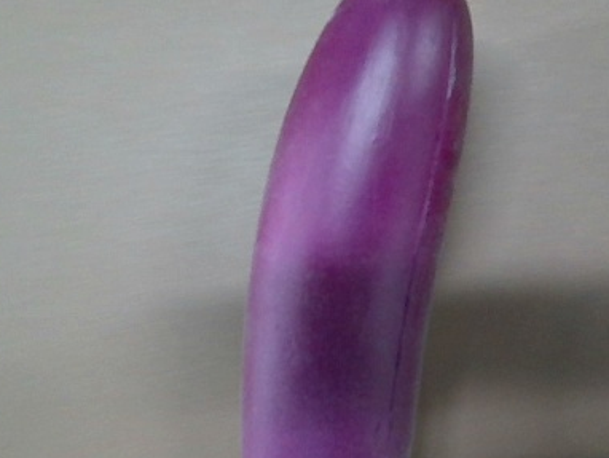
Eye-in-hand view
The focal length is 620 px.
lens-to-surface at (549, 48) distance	158 millimetres
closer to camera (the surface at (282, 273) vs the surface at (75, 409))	the surface at (282, 273)
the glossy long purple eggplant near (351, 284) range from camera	111 millimetres
